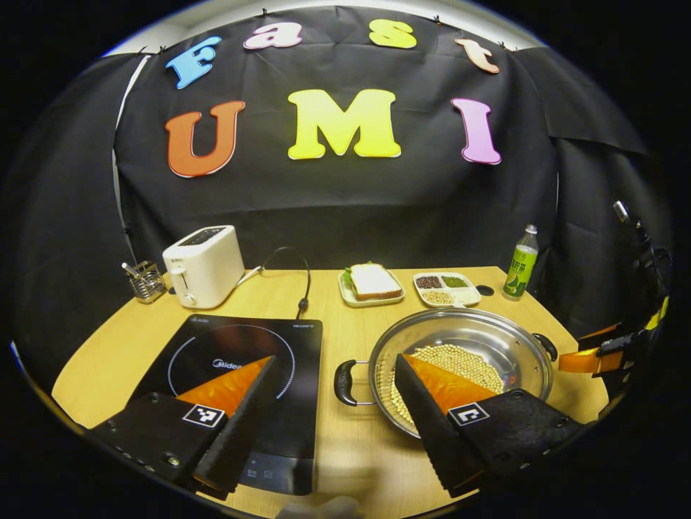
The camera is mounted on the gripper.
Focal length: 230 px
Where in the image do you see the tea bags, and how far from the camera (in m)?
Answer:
can't see any tea bags
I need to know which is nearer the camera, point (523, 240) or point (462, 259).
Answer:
point (523, 240)
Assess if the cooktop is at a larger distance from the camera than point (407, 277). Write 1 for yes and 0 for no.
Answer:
0
